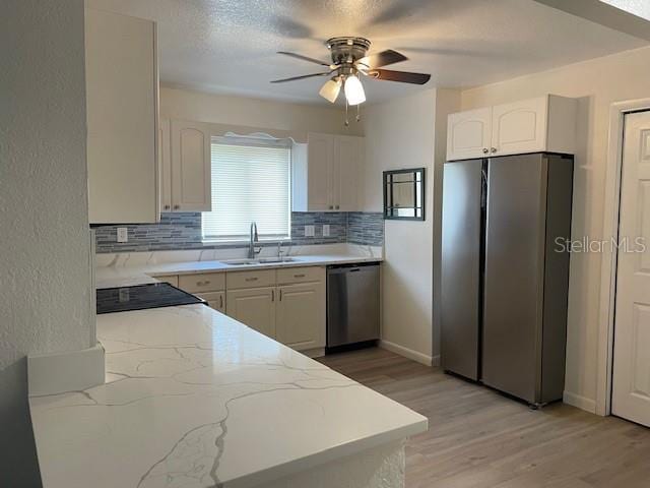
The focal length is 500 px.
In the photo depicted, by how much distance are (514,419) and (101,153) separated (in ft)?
9.64

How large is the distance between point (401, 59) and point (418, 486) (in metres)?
2.14

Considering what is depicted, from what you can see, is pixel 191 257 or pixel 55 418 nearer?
pixel 55 418

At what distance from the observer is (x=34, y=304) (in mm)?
1264

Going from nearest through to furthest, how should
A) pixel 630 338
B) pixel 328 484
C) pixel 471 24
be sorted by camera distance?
pixel 328 484 → pixel 471 24 → pixel 630 338

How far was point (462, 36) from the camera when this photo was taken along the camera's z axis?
2.82 metres

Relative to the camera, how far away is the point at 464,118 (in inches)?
151

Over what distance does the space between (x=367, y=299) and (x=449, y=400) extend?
1.38 meters

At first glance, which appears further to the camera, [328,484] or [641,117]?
[641,117]

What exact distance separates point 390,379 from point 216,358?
2668 millimetres

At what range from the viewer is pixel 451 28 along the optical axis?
271 cm

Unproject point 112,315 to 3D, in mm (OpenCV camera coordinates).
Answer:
(-935, 315, 2217)

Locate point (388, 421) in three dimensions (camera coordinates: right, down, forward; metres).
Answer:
(0.14, 0.39, 1.12)

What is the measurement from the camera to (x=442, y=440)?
2.97m

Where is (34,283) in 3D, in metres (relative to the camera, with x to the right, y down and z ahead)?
(-0.73, 0.10, 1.26)

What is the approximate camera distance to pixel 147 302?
8.18ft

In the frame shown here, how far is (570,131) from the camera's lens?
11.1 feet

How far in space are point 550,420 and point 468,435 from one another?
24.8 inches

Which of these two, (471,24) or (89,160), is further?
(471,24)

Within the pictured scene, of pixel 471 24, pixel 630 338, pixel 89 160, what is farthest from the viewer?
pixel 630 338

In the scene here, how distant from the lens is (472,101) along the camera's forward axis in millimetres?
4164

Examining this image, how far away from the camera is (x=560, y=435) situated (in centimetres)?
304

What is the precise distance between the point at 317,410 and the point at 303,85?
332cm
